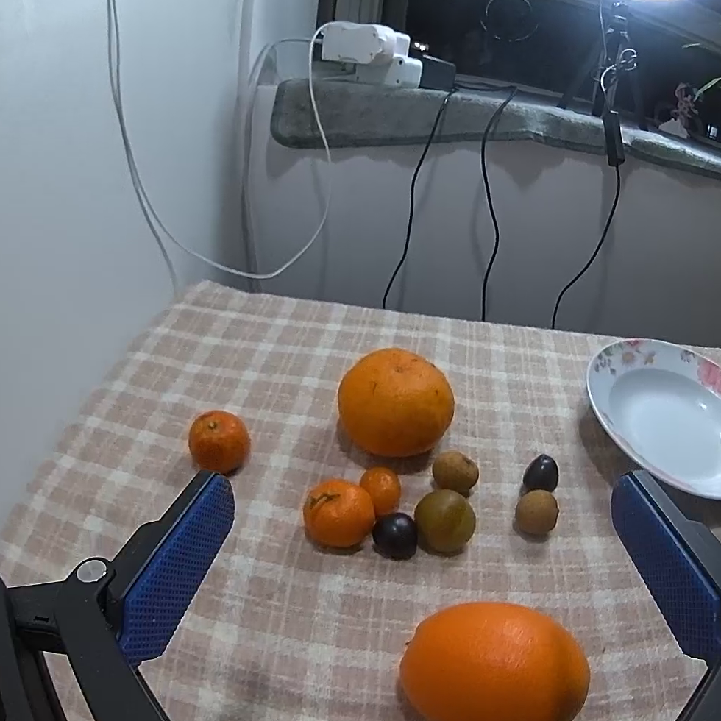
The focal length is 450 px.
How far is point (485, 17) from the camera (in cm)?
101.8
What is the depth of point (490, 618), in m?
0.15
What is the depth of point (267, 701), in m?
0.15
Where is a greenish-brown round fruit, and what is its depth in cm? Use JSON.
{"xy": [446, 519], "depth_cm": 22.3}
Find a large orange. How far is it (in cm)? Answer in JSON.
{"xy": [396, 403], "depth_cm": 25.8}
